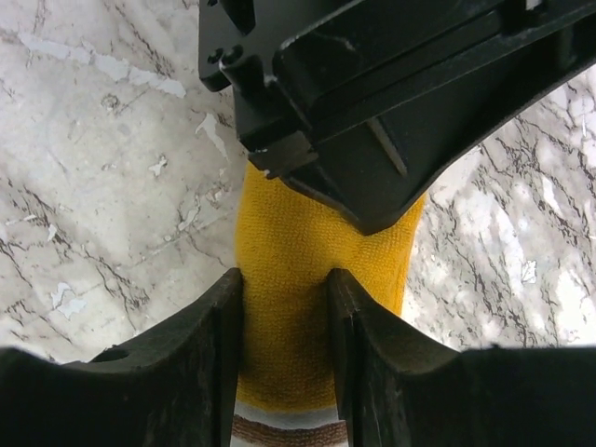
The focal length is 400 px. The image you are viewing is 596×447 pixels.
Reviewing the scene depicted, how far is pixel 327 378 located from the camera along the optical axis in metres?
0.139

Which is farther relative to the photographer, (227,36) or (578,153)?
(578,153)

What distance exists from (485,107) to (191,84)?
0.368 ft

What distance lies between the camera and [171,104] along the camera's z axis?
0.528 ft

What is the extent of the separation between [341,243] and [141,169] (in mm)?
86

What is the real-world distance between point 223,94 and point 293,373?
4.31 inches

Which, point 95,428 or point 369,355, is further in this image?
point 369,355

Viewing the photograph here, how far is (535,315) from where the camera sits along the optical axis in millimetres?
191

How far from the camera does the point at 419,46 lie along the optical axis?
0.059 m

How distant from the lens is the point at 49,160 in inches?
6.30

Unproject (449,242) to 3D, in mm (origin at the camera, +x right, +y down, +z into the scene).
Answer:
(69, 9, 181)

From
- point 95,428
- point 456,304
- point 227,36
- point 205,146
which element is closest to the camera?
point 95,428

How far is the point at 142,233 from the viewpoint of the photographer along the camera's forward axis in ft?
0.550

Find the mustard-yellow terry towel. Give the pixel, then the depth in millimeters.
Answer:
[304,234], 137 millimeters

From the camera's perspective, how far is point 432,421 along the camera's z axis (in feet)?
0.141

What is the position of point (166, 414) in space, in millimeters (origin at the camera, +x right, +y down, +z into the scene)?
(-20, 29, 61)

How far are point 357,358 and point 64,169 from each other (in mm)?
143

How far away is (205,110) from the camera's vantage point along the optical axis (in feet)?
0.533
